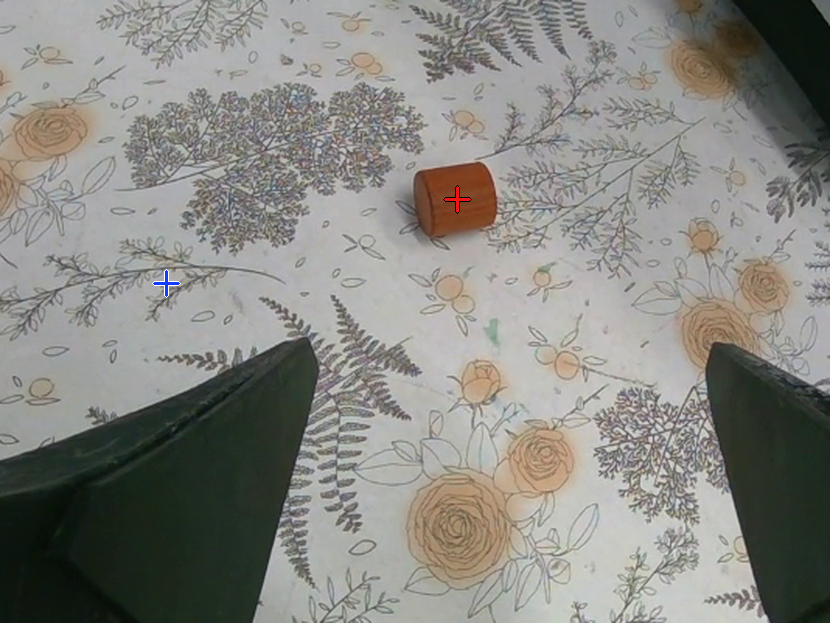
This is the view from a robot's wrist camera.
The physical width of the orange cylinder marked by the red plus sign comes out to 3.5cm.
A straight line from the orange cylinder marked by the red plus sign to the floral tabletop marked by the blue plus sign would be 12.1cm long.
